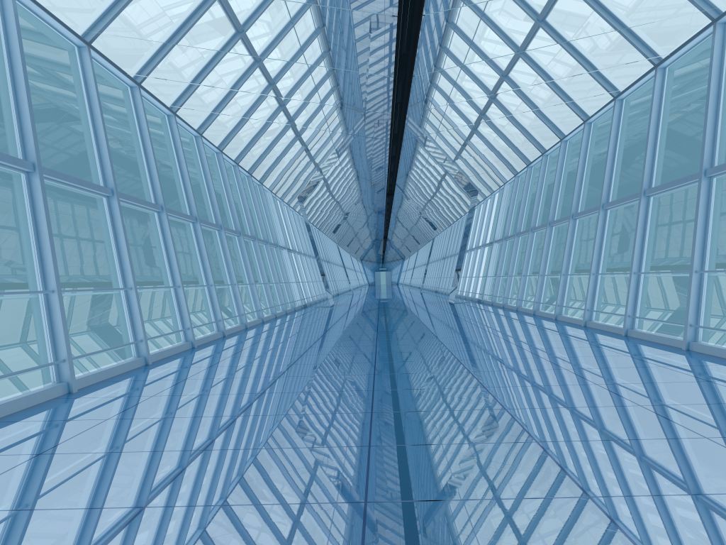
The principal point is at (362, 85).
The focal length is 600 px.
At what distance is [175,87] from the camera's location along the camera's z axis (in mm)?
10730

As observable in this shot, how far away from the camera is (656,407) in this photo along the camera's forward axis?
4433 millimetres

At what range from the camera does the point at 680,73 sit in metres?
37.3

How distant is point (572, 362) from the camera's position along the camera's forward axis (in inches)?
269

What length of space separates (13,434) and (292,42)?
4716 mm

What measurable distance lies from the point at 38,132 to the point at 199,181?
46.1 feet

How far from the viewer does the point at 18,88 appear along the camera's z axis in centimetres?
679

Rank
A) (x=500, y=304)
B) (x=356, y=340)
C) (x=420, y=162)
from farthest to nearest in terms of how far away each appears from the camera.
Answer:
(x=500, y=304) > (x=420, y=162) > (x=356, y=340)

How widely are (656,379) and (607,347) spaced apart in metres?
2.68

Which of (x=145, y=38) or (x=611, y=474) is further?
(x=145, y=38)

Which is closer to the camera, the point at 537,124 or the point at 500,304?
the point at 537,124

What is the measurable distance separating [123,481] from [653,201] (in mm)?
31654

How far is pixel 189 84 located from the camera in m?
10.4

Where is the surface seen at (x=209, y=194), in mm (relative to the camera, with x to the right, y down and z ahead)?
(-3671, 2617, 14356)

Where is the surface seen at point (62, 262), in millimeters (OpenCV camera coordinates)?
(-15509, 9109, 30932)

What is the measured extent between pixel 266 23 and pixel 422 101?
10.9 feet

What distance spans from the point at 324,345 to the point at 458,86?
4.52 metres

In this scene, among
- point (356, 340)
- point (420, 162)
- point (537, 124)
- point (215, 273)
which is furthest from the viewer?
point (215, 273)

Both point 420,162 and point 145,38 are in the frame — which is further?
point 420,162

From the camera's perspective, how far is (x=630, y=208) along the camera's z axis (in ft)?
96.1

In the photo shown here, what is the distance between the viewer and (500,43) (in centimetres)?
766

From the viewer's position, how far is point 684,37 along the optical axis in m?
9.39

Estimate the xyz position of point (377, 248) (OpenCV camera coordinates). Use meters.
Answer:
(1.35, 15.13, 55.62)
